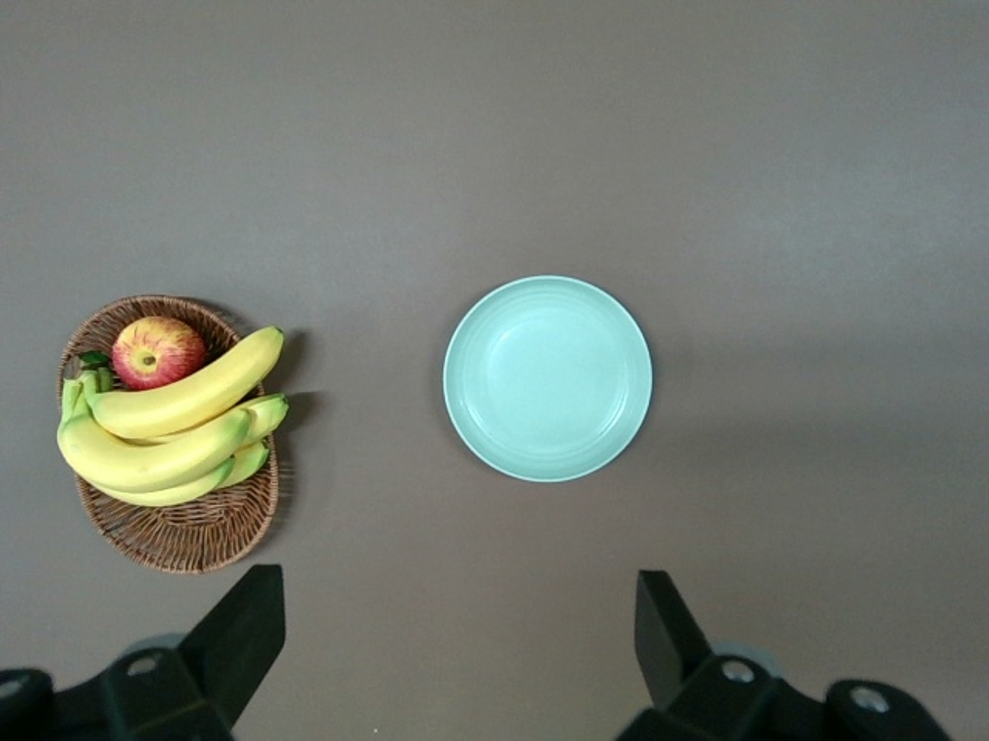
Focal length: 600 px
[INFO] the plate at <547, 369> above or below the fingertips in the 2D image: above
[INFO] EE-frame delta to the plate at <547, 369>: right: 57 mm, up: 32 mm, forward: 428 mm
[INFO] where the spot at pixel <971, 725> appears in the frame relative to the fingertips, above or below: below
